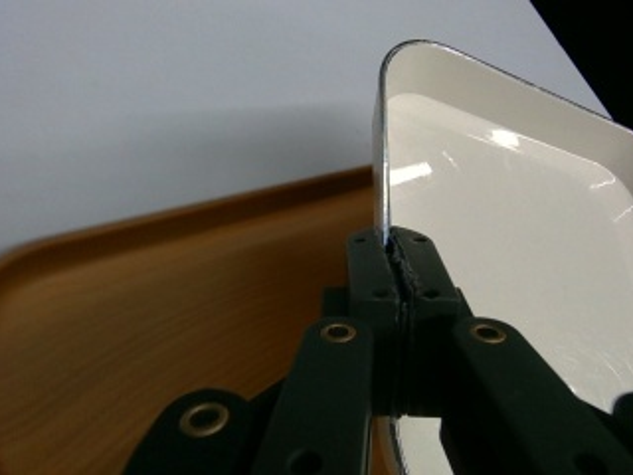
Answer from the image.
[request] Estimate how far from the lens pixel (x=355, y=70) is. (in mm)
[reply] approximately 266 mm
[request] Is pixel (x=527, y=159) nearer than 100 mm to the camera or not?
[reply] no
[request] i need the depth for pixel (x=82, y=325)
(in mm)
[reply] approximately 134 mm
[request] Now find how far pixel (x=580, y=268) is from pixel (x=355, y=70). (in mm)
[reply] approximately 171 mm
